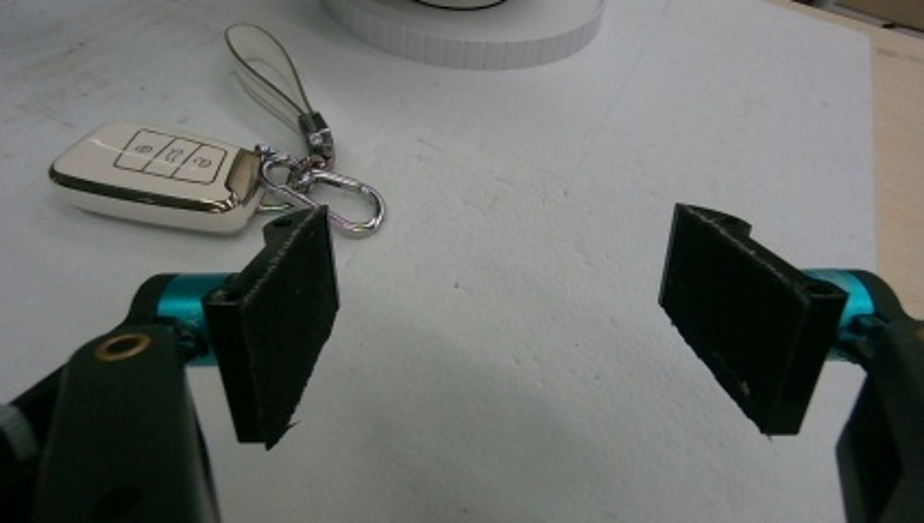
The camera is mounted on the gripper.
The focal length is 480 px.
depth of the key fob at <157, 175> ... 0.15m.
